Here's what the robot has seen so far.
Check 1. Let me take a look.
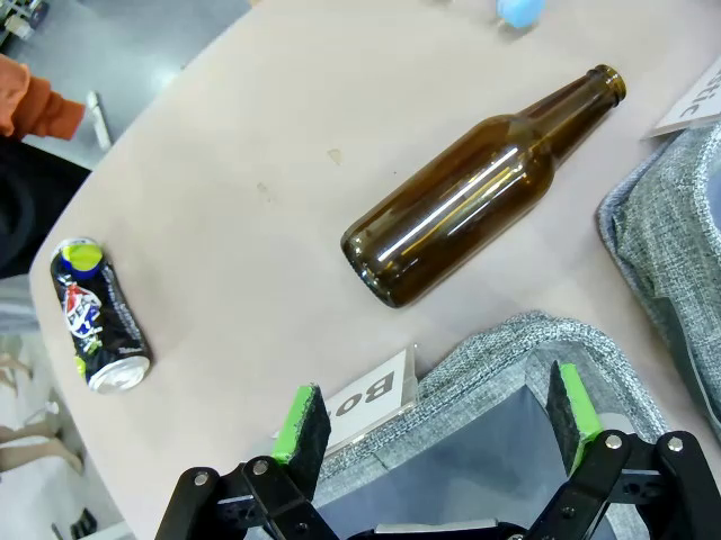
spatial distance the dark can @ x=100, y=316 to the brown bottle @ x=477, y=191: 11.2in
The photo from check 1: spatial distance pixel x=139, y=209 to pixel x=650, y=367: 16.0in
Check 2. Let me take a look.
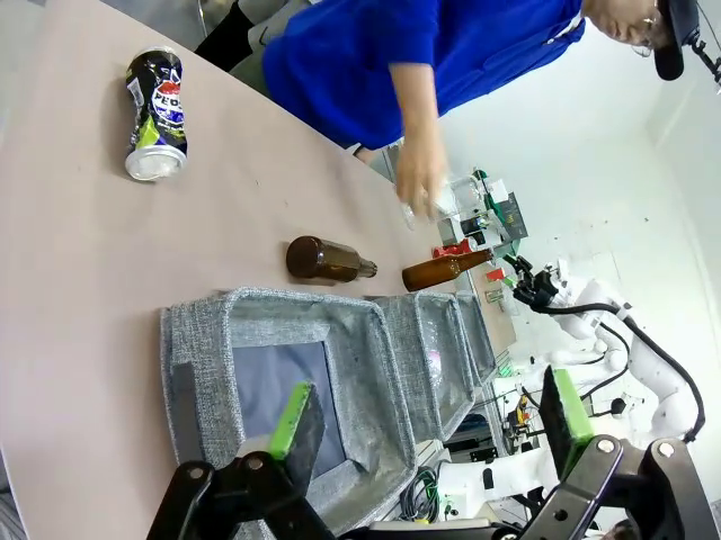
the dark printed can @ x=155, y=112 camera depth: 12.1in
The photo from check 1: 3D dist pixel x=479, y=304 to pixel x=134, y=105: 74.7in
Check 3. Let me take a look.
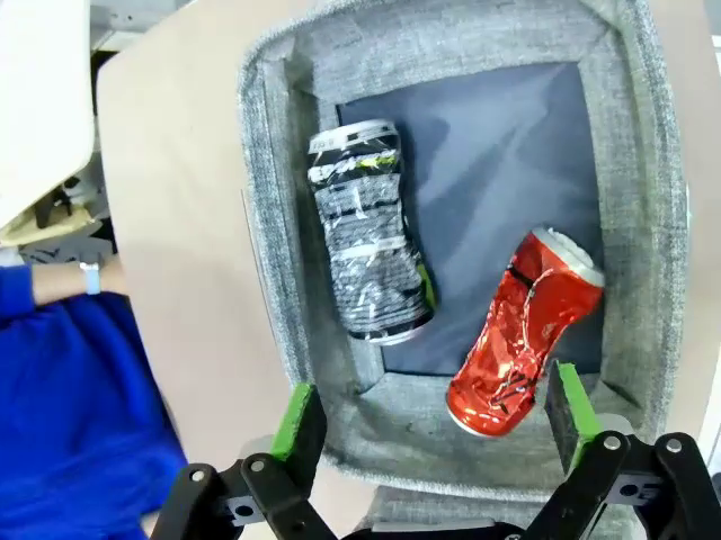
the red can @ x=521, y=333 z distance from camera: 8.5in
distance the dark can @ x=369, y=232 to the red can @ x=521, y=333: 4.2in
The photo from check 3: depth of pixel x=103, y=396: 17.9in
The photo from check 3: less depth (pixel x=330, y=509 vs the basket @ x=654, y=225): the basket @ x=654, y=225
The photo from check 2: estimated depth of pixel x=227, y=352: 10.4in
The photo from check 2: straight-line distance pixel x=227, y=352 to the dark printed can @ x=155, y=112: 8.6in
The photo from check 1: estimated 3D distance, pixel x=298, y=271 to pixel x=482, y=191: 5.2in
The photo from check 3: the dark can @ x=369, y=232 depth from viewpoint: 9.5in
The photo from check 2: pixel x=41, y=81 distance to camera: 9.6in
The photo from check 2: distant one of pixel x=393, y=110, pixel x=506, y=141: pixel x=506, y=141
